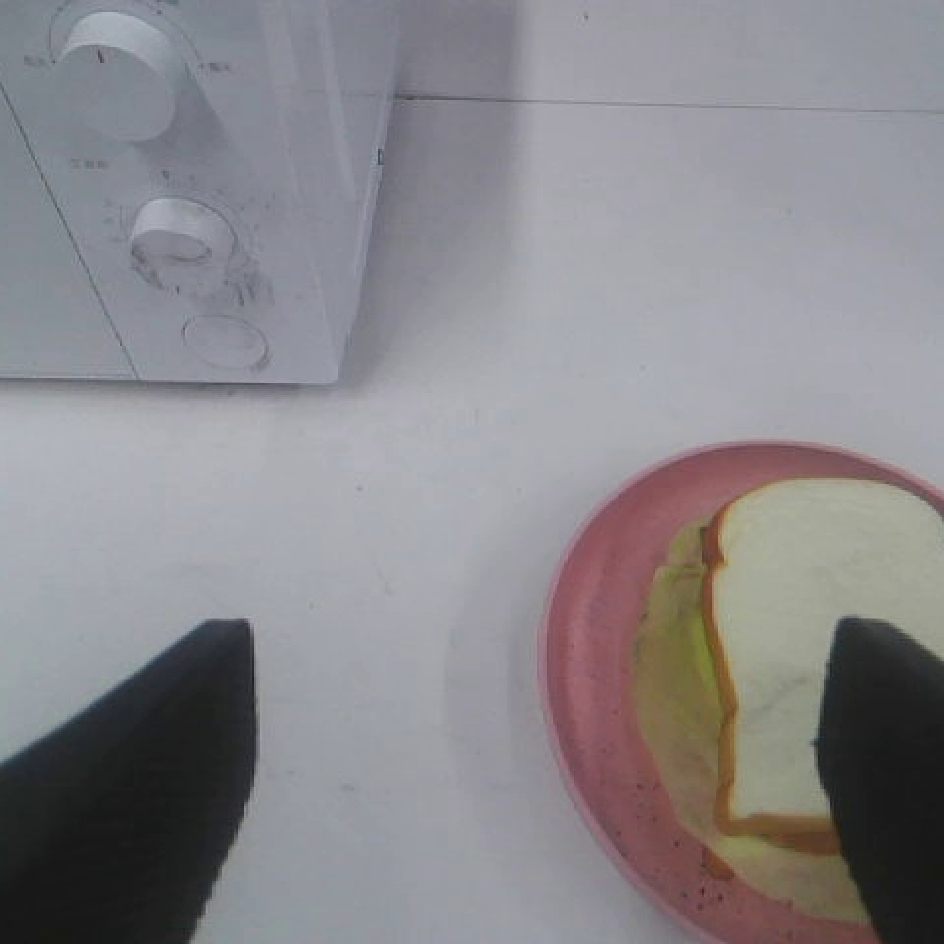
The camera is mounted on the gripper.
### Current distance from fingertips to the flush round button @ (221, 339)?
351 mm

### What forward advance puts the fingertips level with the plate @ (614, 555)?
264 mm

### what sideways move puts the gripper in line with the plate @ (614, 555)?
36 mm to the right

